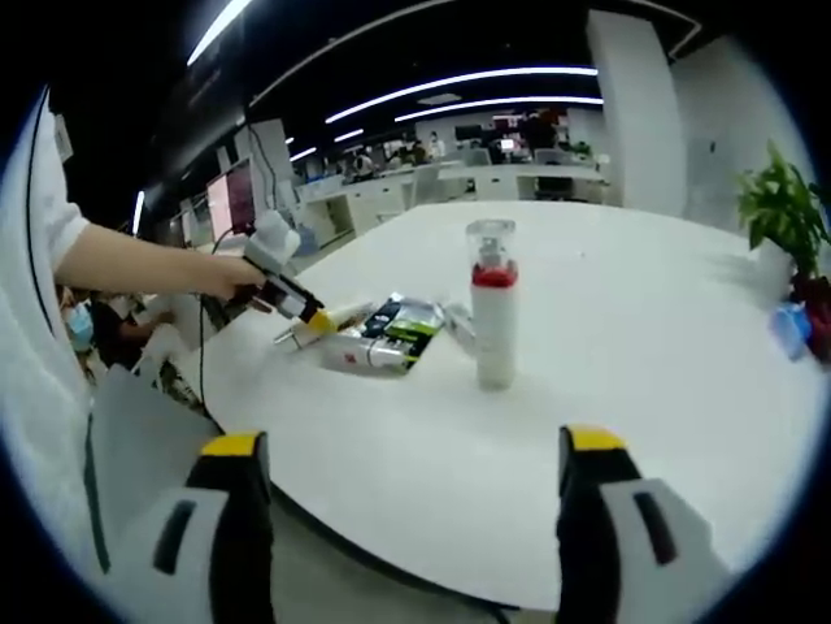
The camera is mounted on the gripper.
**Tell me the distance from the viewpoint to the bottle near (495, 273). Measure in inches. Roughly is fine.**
approximately 8 inches

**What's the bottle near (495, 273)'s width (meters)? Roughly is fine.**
approximately 0.04 meters

